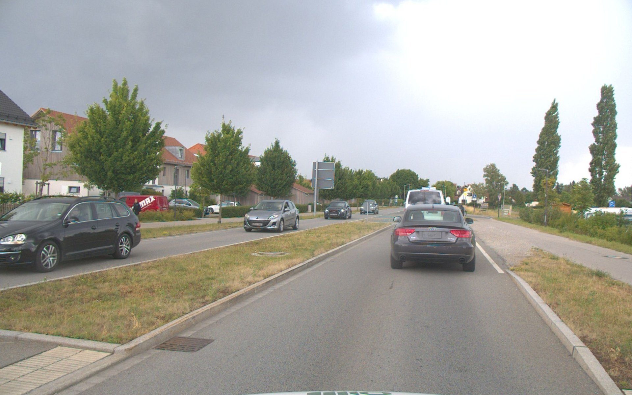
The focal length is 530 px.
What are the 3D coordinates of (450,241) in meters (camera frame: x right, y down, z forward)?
(2.58, 0.90, 10.63)

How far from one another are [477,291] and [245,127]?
30859 millimetres

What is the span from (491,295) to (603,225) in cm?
2997

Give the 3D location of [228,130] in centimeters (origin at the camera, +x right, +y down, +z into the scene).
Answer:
(-658, -429, 3769)

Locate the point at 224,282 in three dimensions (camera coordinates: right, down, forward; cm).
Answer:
(-160, 140, 883)

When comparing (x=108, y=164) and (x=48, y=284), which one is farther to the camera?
(x=108, y=164)

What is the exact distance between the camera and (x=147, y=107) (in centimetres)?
2583

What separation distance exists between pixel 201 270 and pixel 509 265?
7449 mm

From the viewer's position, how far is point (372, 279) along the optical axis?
33.4ft

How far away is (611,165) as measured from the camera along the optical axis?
6948 cm

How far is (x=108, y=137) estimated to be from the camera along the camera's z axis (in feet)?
79.9

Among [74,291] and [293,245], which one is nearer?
[74,291]

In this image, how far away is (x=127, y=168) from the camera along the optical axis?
2447cm

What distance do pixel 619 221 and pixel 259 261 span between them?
110 ft

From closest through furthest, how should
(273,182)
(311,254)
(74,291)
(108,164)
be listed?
(74,291)
(311,254)
(108,164)
(273,182)

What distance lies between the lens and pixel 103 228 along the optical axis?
12.1 meters

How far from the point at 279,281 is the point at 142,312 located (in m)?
3.36

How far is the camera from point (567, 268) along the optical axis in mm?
11533

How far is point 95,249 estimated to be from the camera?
39.1 ft

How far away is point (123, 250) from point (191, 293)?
5807 millimetres

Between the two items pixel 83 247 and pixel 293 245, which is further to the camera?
pixel 293 245

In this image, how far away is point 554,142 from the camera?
235 feet

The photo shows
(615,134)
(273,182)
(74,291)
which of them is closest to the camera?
(74,291)
